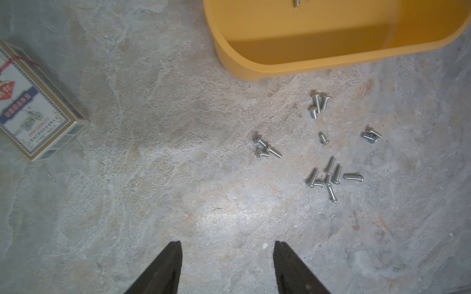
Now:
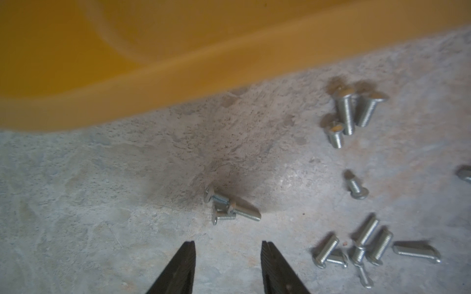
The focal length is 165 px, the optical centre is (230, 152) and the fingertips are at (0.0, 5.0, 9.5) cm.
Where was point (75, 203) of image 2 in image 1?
[173, 146]
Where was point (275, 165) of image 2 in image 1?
[288, 127]
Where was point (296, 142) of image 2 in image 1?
[298, 116]
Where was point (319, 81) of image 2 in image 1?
[306, 90]
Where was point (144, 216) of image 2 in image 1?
[215, 156]
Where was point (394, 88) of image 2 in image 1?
[333, 96]
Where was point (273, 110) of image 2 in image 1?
[288, 100]
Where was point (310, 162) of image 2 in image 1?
[304, 126]
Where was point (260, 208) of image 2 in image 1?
[281, 152]
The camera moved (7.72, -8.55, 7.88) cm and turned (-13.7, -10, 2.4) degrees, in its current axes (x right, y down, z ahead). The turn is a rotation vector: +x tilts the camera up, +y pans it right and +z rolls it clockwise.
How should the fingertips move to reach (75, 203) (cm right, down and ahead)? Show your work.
In image 1: (173, 146)
Lens distortion: small
Without the rotation = (173, 146) rotated by (13.7, 10, -2.4) degrees = (201, 108)
Shift in x = 201 − 75 = 126 px
Pixels from centre = 201 − 230 = -29 px
Depth = (focal length × move right − pixels from centre × move ahead) / shift = (165 × 7.72 − (-29) × 7.88) / 126 = (1273.8 − (-228.52)) / 126 = 1502.32 / 126 = 11.9 cm
Right of the camera ≈ -11.2 cm
Down from the camera ≈ 3.5 cm
Offset = (right, down, depth) − fingertips = (-11.2, 3.5, 11.9) − (0.0, 5.0, 9.5) = (-11.2, -1.5, 2.4) cm
Between the fingers? no
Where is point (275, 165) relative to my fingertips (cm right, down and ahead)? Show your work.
In image 1: (288, 127)
Lens distortion: small
Without the rotation = (288, 127) rotated by (13.7, 10, -2.4) degrees = (327, 76)
Shift in y = 76 − 165 = -89 px
Pixels from centre = 76 − 152 = -76 px
Depth = (focal length × move down − pixels from centre × move ahead) / shift = (165 × (-8.55) − (-76) × 7.88) / (-89) = (-1410.75 − (-598.88)) / (-89) = -811.87 / (-89) = 9.1 cm
Right of the camera = (x − centre x) × depth / focal length = (275 − 230) × 9.1 / 165 = 2.5 cm
Down from the camera = (y − centre y) × depth / focal length = (165 − 152) × 9.1 / 165 = 0.7 cm
Offset = (right, down, depth) − fingertips = (2.5, 0.7, 9.1) − (0.0, 5.0, 9.5) = (2.5, -4.3, -0.4) cm
Between the fingers? no
